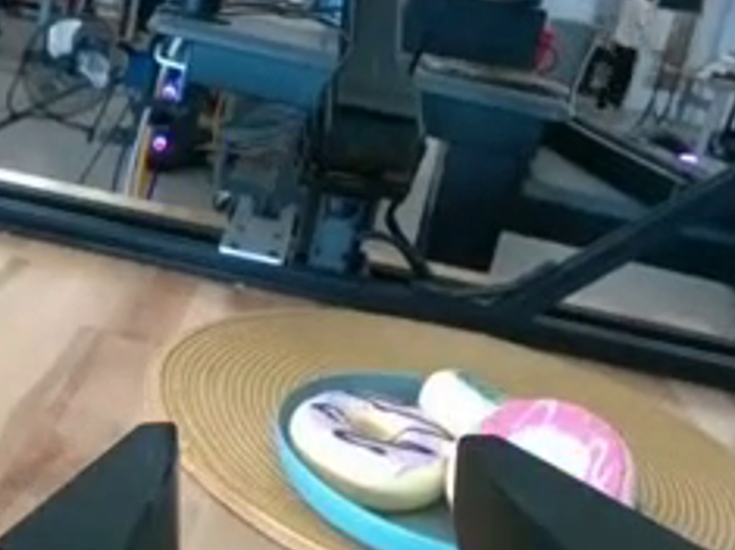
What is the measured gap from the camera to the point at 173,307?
630 millimetres

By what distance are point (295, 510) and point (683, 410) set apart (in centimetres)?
37.8

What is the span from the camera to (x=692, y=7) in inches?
154.28

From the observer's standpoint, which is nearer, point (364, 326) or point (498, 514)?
point (498, 514)

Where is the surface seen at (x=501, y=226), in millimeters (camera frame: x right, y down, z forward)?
(140, -51, 1117)

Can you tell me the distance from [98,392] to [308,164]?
0.948 feet

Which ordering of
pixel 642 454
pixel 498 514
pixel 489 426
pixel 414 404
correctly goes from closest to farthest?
pixel 498 514 < pixel 489 426 < pixel 414 404 < pixel 642 454

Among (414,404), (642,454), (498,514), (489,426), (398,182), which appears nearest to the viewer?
(498,514)

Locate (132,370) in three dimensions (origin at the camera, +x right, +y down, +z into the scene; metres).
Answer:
(-0.127, 0.051, 0.534)

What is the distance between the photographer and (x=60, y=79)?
394.5 cm

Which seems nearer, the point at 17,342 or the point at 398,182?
the point at 17,342

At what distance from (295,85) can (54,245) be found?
216mm

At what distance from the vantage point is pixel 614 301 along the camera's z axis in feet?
2.85

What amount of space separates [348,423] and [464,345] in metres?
0.25

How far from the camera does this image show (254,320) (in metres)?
0.65

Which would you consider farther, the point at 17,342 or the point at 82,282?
the point at 82,282

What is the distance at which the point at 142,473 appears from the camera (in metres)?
0.09

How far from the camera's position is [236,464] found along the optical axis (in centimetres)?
46.2

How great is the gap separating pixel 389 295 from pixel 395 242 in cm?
4.3

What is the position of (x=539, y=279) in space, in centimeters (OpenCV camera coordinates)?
(12.6, 0.4, 78.3)

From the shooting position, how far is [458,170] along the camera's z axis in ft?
3.60

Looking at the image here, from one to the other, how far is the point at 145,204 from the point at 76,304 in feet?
0.58

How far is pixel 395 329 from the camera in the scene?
0.71 meters
